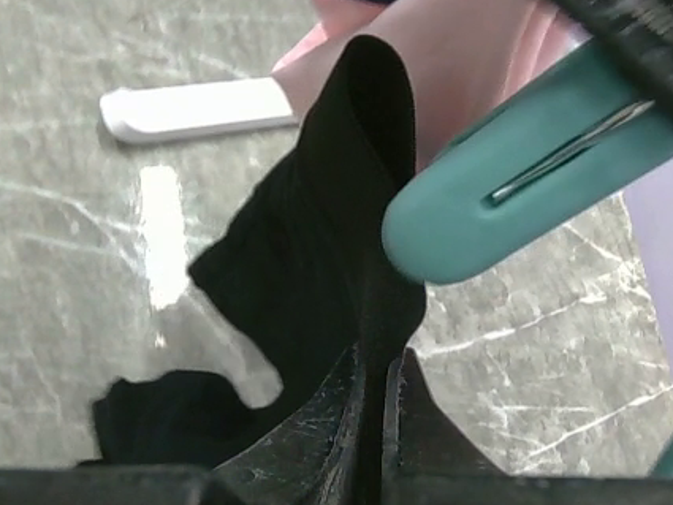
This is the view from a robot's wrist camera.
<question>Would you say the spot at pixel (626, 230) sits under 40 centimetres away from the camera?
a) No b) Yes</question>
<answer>a) No</answer>
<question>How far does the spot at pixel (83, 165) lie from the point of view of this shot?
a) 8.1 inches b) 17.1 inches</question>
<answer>b) 17.1 inches</answer>
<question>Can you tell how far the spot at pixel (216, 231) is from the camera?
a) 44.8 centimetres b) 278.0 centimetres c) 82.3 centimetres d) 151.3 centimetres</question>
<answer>a) 44.8 centimetres</answer>
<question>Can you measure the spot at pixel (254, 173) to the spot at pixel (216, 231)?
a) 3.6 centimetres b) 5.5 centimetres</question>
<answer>b) 5.5 centimetres</answer>
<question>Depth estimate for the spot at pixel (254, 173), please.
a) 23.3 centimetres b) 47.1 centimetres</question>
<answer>b) 47.1 centimetres</answer>
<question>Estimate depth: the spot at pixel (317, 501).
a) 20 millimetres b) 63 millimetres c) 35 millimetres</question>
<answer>b) 63 millimetres</answer>
